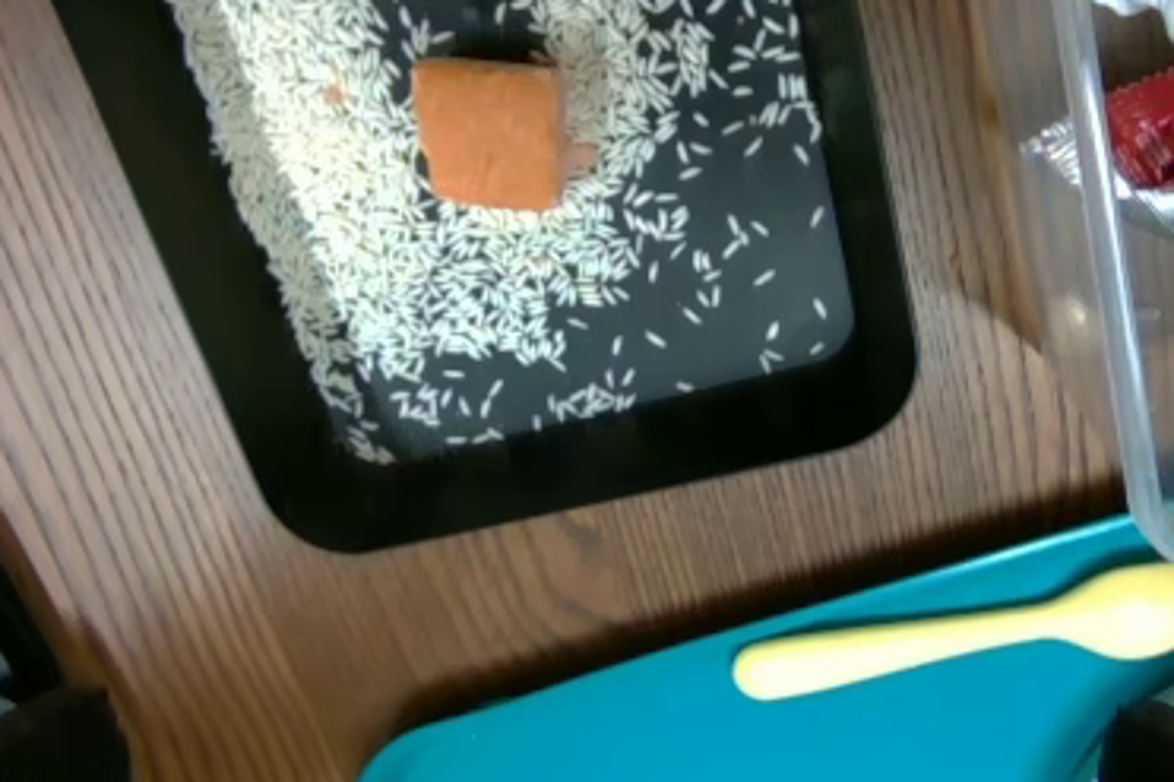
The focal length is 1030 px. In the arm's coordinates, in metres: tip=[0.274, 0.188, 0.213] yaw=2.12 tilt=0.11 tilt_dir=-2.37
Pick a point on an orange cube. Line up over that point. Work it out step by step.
Orange cube: at (488, 102)
Spot straight below the gripper: (631, 239)
Error right in the picture ≈ -0.037 m
Error up in the picture ≈ 0.040 m
Picture right, in the arm's axes = (cos(yaw), sin(yaw)) = (cos(2.12), sin(2.12)) = (-0.522, 0.853)
Picture up, in the arm's axes = (-sin(yaw), cos(yaw)) = (-0.853, -0.522)
Move = error right * picture right + error up * picture up = -0.037 * (-0.522, 0.853) + 0.040 * (-0.853, -0.522) = (-0.015, -0.052) m
New position = tip + move = (0.274, 0.188) + (-0.015, -0.052) = (0.259, 0.136) m
Length of the move = sqrt((-0.015)^2 + (-0.052)^2) = 0.054 m
Lined up before moving (within 0.02 m)? 0.054 >= 0.02, so no
